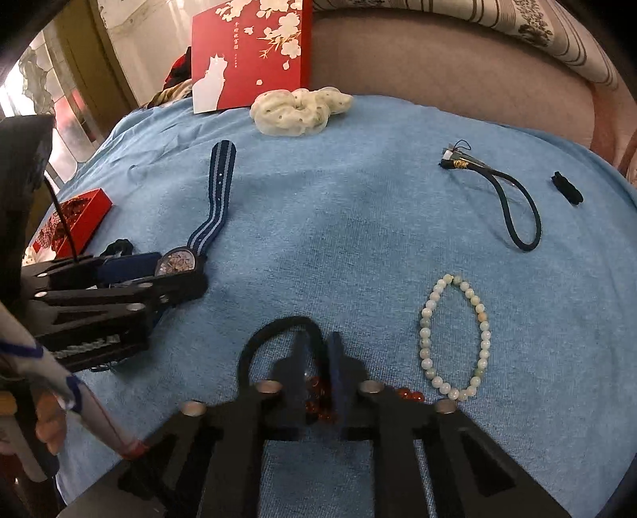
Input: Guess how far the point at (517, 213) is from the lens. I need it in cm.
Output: About 14.4cm from the camera.
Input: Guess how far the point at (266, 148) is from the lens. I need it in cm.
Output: About 22.5cm from the camera.
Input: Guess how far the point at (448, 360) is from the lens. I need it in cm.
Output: About 10.6cm from the camera.
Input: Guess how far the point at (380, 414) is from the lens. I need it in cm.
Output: About 6.5cm from the camera.
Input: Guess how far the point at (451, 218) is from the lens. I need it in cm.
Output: About 15.1cm from the camera.
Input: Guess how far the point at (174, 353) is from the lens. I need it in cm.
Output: About 12.7cm from the camera.
